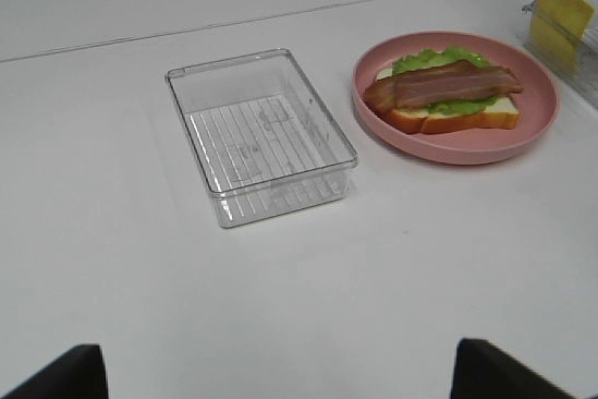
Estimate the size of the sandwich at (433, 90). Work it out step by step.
Physical span ~ 16.3 cm
Opposite edges: (363, 95), (520, 85)
Span in the image = sqrt((520 - 363)**2 + (95 - 85)**2) = 157 px
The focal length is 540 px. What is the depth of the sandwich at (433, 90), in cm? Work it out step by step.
Distance = focal length * physical span / span in the image = 540 * 16.3 / 157 = 56.1 cm
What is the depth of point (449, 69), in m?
0.569
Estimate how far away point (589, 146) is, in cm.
54.5
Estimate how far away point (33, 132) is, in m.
0.558
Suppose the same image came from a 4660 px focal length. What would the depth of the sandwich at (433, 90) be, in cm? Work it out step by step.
Distance = focal length * physical span / span in the image = 4660 * 16.3 / 157 = 483.8 cm
